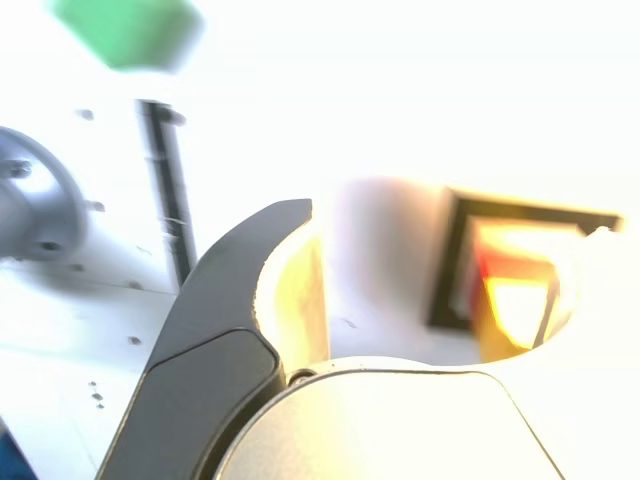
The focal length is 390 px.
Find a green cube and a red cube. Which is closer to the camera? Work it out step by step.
Green cube: at (125, 30), depth ~ 17.7 cm
Red cube: at (484, 267), depth ~ 23.5 cm
Comparison: 17.7 < 23.5
Closer: green cube
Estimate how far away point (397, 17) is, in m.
0.188
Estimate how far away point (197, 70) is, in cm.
22.0
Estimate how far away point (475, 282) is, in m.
0.249
